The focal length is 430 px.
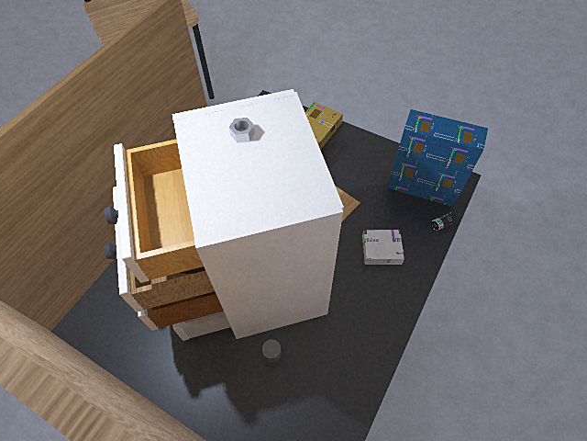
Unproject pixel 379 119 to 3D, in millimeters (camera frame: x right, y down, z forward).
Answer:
(436, -510, 2173)

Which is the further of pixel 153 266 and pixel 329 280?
pixel 329 280

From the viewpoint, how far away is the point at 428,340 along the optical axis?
1.58 meters

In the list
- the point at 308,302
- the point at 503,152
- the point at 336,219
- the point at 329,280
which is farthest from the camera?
the point at 503,152

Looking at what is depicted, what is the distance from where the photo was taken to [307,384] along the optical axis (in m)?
0.81

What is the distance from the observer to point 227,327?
33.67 inches

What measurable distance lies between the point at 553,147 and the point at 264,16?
70.76 inches

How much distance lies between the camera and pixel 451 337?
1.58m

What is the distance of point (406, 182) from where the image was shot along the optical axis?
1010 mm

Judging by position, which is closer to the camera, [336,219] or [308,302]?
[336,219]

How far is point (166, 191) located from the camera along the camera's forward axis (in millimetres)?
689

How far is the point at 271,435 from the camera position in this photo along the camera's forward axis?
30.26 inches

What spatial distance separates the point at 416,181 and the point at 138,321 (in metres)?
0.69

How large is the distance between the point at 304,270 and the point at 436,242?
0.43 m

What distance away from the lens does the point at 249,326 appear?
819 mm

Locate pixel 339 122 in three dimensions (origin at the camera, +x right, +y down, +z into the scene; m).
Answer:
(0.125, -0.264, 1.153)

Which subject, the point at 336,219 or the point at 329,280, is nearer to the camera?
the point at 336,219

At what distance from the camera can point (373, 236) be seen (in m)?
0.95

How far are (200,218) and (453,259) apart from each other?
4.721 ft

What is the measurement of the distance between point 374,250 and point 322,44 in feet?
6.28

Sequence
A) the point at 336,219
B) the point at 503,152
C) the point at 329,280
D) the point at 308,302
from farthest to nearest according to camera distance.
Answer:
1. the point at 503,152
2. the point at 308,302
3. the point at 329,280
4. the point at 336,219

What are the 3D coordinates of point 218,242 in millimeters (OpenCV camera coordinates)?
(-94, 27, 533)

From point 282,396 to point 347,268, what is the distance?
0.30m
